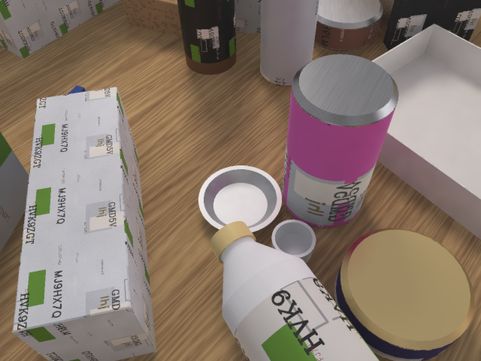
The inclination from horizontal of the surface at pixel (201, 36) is 90°.
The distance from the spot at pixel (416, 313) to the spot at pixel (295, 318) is 8.4 centimeters.
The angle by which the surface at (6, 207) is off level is 90°.
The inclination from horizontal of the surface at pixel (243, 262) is 35°.
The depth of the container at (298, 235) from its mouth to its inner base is 1.5 centimeters.
